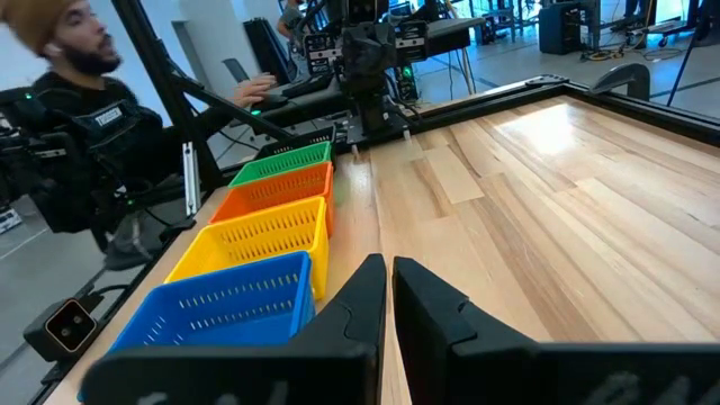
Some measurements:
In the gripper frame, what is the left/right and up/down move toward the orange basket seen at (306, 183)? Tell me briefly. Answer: It's 8.5 cm to the left and 10.2 cm down.
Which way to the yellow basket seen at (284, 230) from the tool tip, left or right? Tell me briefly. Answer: Left, I think.
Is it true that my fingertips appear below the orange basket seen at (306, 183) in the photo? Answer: Yes.
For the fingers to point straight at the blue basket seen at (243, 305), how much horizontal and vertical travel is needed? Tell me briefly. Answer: 11.4 cm to the left and 14.6 cm down.
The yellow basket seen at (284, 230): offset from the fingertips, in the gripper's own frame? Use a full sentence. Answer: The gripper should go 9.7 cm to the left, 12.1 cm down and 29.1 cm forward.
